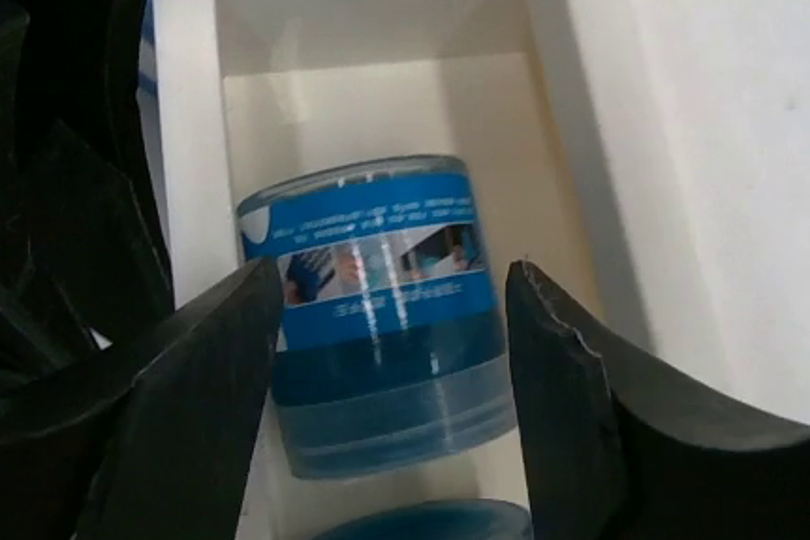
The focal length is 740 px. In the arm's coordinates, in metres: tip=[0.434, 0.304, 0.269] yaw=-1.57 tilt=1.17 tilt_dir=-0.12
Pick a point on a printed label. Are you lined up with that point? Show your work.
Printed label: pixel (378, 258)
Where the gripper would land if lowered vertically: (388, 279)
Offset right in the image ≈ -0.002 m
Offset up in the image ≈ 0.004 m
Image right, in the arm's axes = (cos(yaw), sin(yaw)) = (cos(-1.57), sin(-1.57)) = (0.001, -1.000)
Image up, in the arm's axes = (-sin(yaw), cos(yaw)) = (1.000, 0.001)
Move = offset right × image right + offset up × image up = -0.002 × (0.001, -1.000) + 0.004 × (1.000, 0.001) = (0.004, 0.002) m
New position = tip + move = (0.434, 0.304) + (0.004, 0.002) = (0.438, 0.306) m
Length of the move = √(0.004² + 0.002²) = 0.004 m
Lined up (within 0.02 m)? 0.004 < 0.02, so yes
